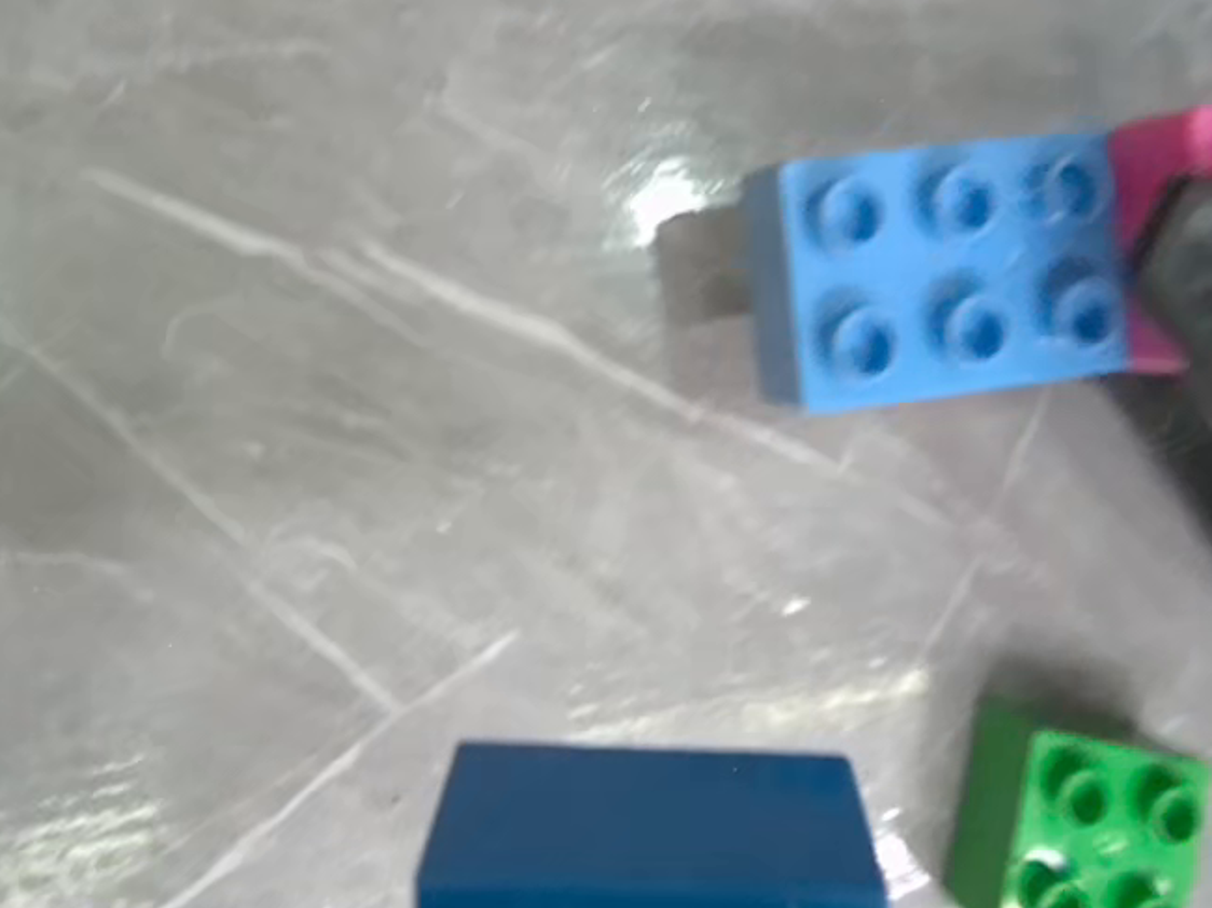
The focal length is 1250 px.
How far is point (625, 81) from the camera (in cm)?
20.1
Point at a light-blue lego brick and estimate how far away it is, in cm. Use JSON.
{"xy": [933, 260], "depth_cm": 17.2}
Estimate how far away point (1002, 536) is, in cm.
21.3
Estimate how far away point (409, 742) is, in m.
0.19
